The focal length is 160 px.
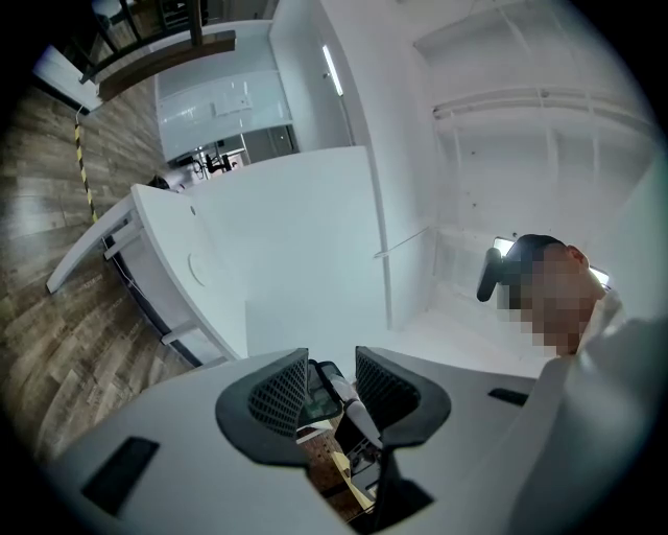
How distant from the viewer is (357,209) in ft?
4.45

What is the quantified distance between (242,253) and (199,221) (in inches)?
13.99

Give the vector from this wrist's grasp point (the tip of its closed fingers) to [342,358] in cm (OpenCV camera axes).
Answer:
(12.1, 111.8, 177.3)

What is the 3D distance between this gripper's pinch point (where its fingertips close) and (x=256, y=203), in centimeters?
112.1

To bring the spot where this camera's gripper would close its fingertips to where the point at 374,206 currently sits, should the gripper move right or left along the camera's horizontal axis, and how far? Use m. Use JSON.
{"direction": "right", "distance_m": 0.389}

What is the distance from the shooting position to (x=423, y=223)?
1.79 meters

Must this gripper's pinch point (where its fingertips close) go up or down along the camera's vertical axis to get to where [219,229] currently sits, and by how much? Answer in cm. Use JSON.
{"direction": "up", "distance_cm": 31.6}

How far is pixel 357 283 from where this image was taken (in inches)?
63.32

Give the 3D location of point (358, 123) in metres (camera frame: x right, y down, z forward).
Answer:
(0.238, -1.350, 1.150)

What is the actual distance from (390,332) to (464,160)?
8.325ft

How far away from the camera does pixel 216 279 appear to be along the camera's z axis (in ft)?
2.42

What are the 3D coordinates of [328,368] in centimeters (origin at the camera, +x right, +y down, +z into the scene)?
(-3.9, 84.2, 120.4)

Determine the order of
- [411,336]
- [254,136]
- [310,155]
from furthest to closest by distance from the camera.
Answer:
[254,136] > [411,336] > [310,155]

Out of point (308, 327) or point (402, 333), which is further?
point (402, 333)

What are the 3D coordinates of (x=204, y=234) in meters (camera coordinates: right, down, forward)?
(-0.784, -0.209, 0.793)

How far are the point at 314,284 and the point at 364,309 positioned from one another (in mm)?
748

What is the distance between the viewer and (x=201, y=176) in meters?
3.58

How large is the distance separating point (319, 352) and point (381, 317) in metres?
0.91

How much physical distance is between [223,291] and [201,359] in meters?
0.87

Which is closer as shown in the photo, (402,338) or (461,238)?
(461,238)

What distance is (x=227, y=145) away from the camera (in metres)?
3.30

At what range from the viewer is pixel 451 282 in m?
2.03

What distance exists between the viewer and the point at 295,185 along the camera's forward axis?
1049 mm

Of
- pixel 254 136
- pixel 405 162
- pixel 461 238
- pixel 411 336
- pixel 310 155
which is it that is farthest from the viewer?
pixel 254 136

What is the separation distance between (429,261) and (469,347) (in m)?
1.33

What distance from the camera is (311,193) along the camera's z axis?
1.12m

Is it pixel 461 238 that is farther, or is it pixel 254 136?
pixel 254 136
